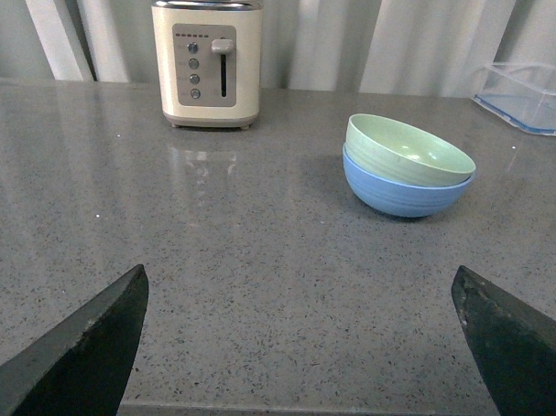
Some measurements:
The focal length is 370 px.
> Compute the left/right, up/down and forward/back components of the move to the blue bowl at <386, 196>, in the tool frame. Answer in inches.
4.4 inches to the right, 4.0 inches down and 9.1 inches forward
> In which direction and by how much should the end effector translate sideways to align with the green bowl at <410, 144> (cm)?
16.9 centimetres to the right
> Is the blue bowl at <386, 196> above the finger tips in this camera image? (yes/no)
yes
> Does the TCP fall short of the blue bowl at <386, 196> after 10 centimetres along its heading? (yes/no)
yes
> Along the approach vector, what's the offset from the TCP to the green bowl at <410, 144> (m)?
approx. 0.335 metres
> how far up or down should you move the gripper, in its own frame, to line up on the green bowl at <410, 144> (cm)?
8.8 centimetres down
